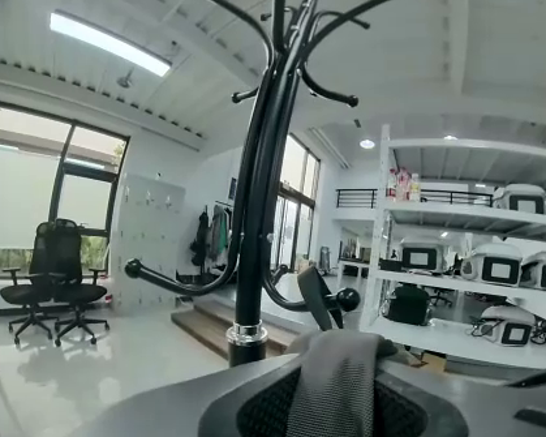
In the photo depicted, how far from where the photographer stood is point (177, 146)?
3374 mm

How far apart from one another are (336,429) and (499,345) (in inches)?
57.75

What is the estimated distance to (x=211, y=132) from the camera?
11.213ft

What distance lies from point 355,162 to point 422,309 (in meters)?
7.202

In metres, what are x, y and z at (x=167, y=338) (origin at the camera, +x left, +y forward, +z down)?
(1.226, 1.868, 1.222)

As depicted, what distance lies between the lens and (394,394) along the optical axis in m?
0.048

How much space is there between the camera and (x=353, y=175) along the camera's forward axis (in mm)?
7130

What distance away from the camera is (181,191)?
10.136ft

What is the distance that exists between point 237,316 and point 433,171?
1.710 metres

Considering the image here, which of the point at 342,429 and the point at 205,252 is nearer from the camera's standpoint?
the point at 342,429

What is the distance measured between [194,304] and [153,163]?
2240 mm

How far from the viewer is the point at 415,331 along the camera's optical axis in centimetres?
85.6

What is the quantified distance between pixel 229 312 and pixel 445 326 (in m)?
2.434

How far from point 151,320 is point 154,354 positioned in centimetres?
85.4

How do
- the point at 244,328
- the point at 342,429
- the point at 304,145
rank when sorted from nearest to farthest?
the point at 342,429 < the point at 244,328 < the point at 304,145

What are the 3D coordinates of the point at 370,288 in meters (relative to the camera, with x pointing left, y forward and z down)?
(-0.549, 0.969, 0.393)

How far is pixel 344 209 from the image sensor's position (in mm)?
7072

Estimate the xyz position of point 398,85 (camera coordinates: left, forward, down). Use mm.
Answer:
(-1125, 1587, -1403)

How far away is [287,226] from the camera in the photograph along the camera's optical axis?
5759 millimetres

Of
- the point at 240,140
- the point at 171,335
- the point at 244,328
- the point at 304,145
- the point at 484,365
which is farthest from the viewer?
the point at 304,145

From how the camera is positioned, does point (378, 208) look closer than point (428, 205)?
No

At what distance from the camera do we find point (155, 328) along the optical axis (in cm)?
206.5
